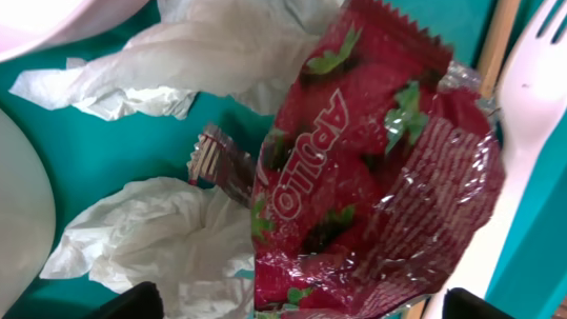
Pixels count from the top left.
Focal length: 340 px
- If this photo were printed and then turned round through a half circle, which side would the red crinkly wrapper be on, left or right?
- Left.
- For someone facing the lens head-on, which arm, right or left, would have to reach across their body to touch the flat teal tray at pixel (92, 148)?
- Left.
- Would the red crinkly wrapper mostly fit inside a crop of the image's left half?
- No.
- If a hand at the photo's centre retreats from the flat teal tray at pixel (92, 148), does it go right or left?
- Right.
